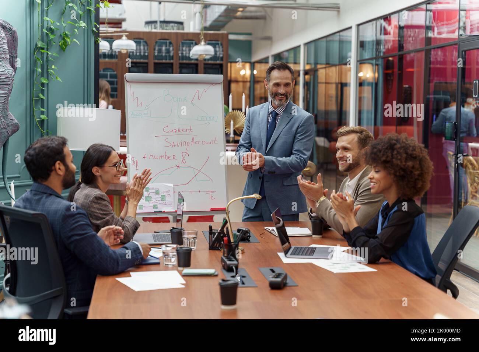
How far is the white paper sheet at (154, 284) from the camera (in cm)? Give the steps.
Edge pixels: (117, 280), (184, 286)
True span ≈ 27.2 cm
Span in pixels = sqrt((184 - 117)^2 + (286 - 280)^2) = 67 px
Focal length ≈ 520 px
Distance = focal length * true span / span in pixels = 520 * 27.2 / 67 = 211.1 cm
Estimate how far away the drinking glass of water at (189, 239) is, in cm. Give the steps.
Edge pixels: (193, 229), (193, 250)
True span ≈ 10.9 cm
Span in pixels = 250 - 229 = 21 px
Distance = focal length * true span / span in pixels = 520 * 10.9 / 21 = 269.9 cm
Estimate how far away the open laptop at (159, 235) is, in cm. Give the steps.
Edge pixels: (180, 192), (180, 245)
True span ≈ 30.5 cm
Span in pixels = 245 - 192 = 53 px
Distance = focal length * true span / span in pixels = 520 * 30.5 / 53 = 299.2 cm
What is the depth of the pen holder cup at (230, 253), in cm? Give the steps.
Edge pixels: (221, 251), (240, 252)
True span ≈ 8.6 cm
Span in pixels = sqrt((240 - 221)^2 + (252 - 251)^2) = 19 px
Distance = focal length * true span / span in pixels = 520 * 8.6 / 19 = 235.4 cm
